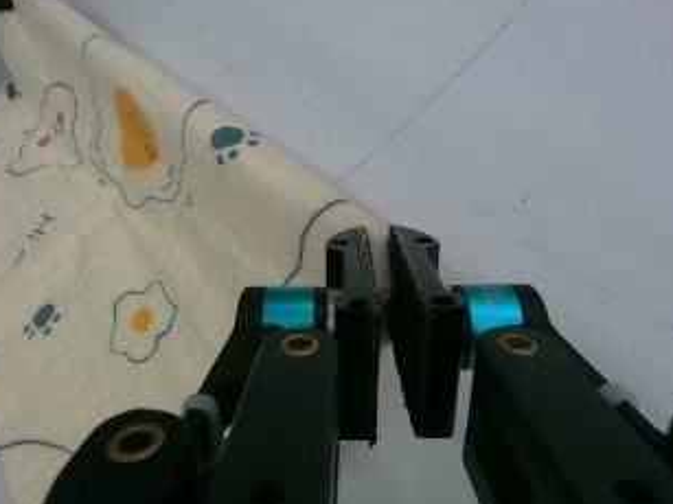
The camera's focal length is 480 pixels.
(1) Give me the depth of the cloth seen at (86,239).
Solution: It's about 0.201 m away.
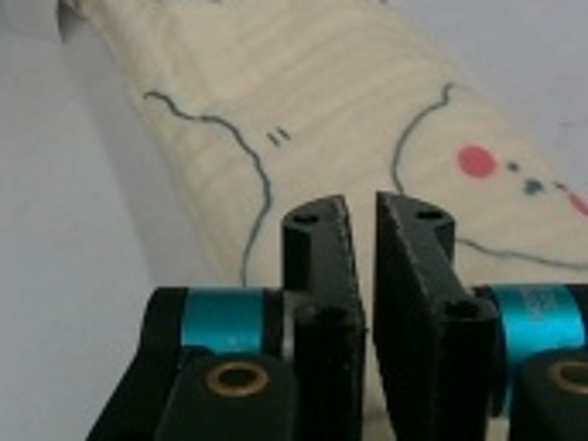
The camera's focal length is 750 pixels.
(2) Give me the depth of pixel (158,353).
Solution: It's about 0.080 m away.
